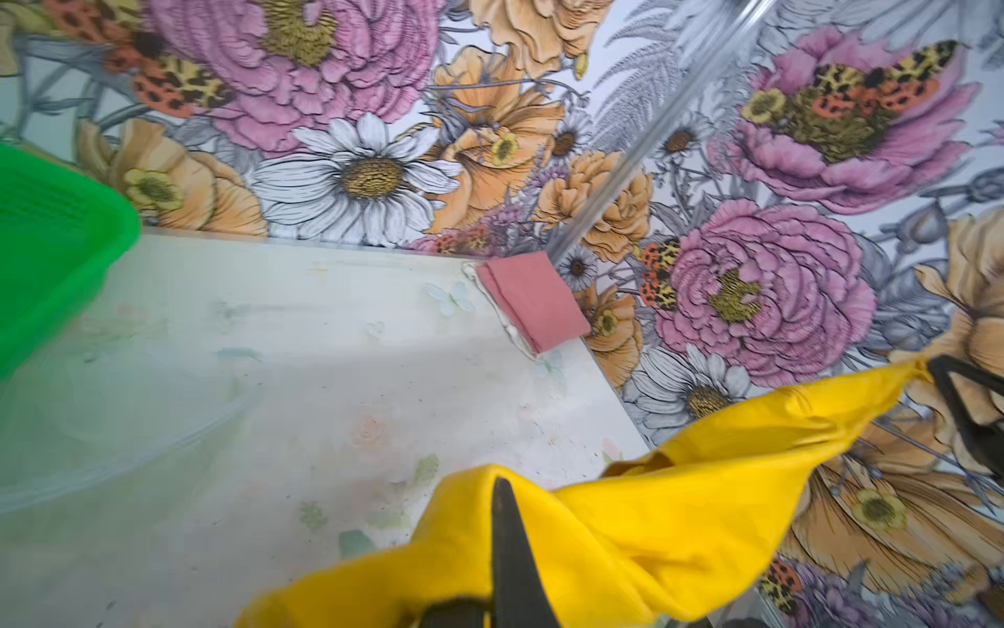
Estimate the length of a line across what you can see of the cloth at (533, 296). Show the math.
True size ≈ 22.1 cm
Opposite edges: (506, 257), (564, 341)
Size in the image = sqrt((564 - 506)^2 + (341 - 257)^2) = 102 px
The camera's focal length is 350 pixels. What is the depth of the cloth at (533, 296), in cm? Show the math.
Depth = focal length * true size / size in the image = 350 * 22.1 / 102 = 75.8 cm
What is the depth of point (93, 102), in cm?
38.9
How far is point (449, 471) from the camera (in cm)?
49.1
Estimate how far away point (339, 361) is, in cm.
50.8
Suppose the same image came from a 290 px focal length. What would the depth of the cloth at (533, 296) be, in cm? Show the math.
Depth = focal length * true size / size in the image = 290 * 22.1 / 102 = 62.8 cm
